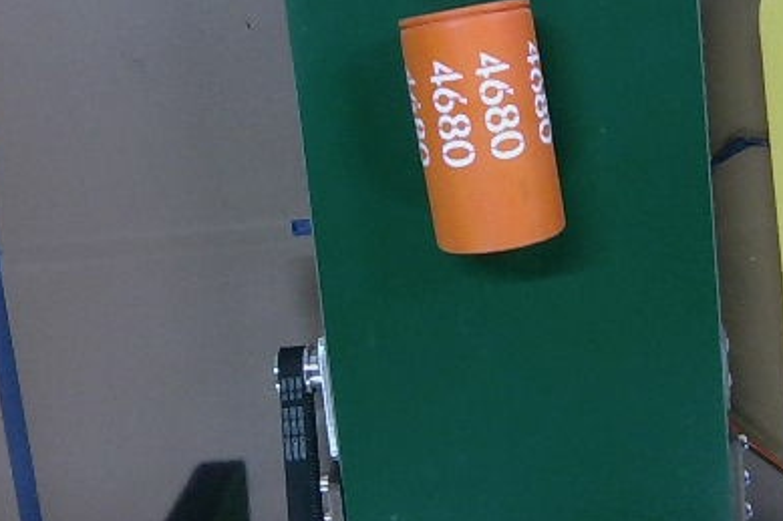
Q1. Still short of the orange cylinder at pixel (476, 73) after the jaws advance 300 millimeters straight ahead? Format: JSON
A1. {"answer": false}

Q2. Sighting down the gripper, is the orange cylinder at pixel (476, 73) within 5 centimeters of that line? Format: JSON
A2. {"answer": false}

